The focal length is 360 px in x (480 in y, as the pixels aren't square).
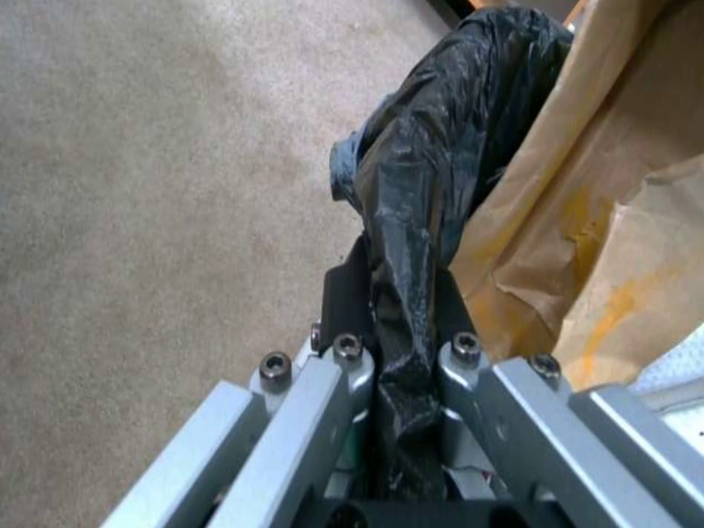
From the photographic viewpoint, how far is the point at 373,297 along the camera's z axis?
0.105 metres

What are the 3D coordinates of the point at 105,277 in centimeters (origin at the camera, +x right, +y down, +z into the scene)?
(-30.0, 1.2, 43.7)

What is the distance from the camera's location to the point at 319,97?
79.7 cm

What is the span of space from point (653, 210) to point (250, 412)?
0.155 m

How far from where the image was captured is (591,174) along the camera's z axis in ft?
0.482

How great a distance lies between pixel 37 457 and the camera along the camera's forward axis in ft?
1.128

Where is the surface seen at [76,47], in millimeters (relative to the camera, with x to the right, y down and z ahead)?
(-424, -251, 550)

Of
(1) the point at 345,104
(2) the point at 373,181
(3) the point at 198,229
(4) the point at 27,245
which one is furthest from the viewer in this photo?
(1) the point at 345,104

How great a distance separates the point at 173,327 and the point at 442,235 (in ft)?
1.375

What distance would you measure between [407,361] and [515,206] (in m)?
0.092

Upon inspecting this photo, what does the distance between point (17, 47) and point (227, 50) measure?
32.0cm

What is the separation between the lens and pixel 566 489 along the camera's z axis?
61 mm

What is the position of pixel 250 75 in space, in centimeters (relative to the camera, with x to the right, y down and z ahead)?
(-20.3, -28.1, 71.7)

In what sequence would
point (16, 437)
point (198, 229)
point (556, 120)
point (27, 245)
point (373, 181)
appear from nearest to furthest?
1. point (373, 181)
2. point (556, 120)
3. point (16, 437)
4. point (27, 245)
5. point (198, 229)

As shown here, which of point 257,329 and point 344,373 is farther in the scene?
point 257,329

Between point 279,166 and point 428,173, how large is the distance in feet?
1.887

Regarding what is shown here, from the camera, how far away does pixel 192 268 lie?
1.622ft

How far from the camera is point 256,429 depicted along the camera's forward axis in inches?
3.23

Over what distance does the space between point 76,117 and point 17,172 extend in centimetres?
10.0

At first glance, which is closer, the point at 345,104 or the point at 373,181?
the point at 373,181

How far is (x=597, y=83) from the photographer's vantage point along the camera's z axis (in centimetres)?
12.7

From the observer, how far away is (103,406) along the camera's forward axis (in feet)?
1.260
